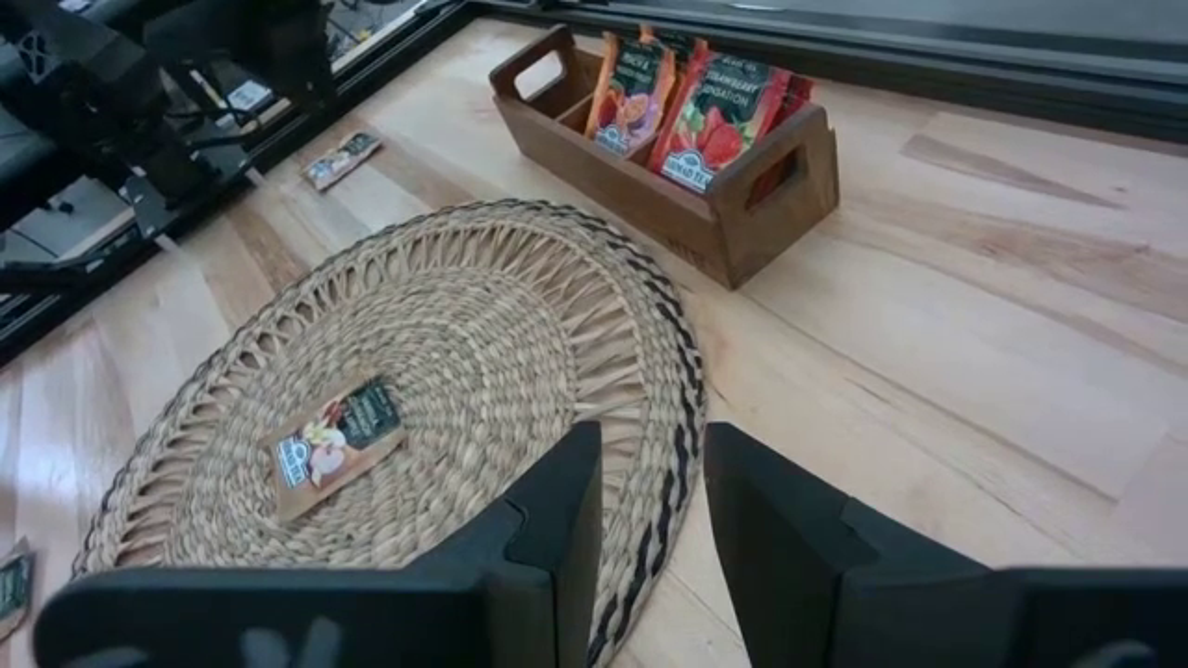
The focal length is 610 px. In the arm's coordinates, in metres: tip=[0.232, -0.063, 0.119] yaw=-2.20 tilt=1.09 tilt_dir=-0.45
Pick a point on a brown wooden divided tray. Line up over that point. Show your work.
Brown wooden divided tray: pixel (728, 232)
Going straight down, the gripper lands at: (751, 624)
Gap right in the picture: about 0.018 m (measured parallel to the ground, though from here the point appears left of the landing spot)
Gap up in the picture: about 0.162 m
Picture right, in the arm's axes = (cos(yaw), sin(yaw)) = (cos(-2.20), sin(-2.20)) = (-0.589, -0.808)
Picture up, in the arm's axes = (-sin(yaw), cos(yaw)) = (0.808, -0.589)
Move = gap right * picture right + gap up * picture up = 0.018 * (-0.589, -0.808) + 0.162 * (0.808, -0.589) = (0.120, -0.110) m
Target = tip + move = (0.232, -0.063) + (0.120, -0.110) = (0.352, -0.173) m
Length of the move = sqrt(0.120^2 + (-0.110)^2) = 0.163 m
Lined up before the move (within 0.02 m)? 0.163 >= 0.02, so no
